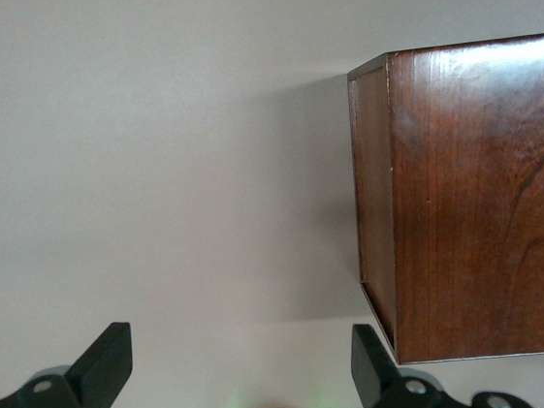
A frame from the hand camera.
> What's the depth to the point at [374, 119]? I need it in inches. Number only.
17.1
> Measured from the camera, is the point at [341, 173] farther than the point at [360, 391]?
yep
> Does the point at [438, 274] or the point at [121, 309] sit farther from the camera?
point at [121, 309]
> From where the camera sits, does the point at [241, 300] lie nearer than the point at [377, 114]?
nope
> Based on this photo, what's the distance between the point at [121, 309] and the point at [341, 173]? I need it in inches. Number only.
17.8
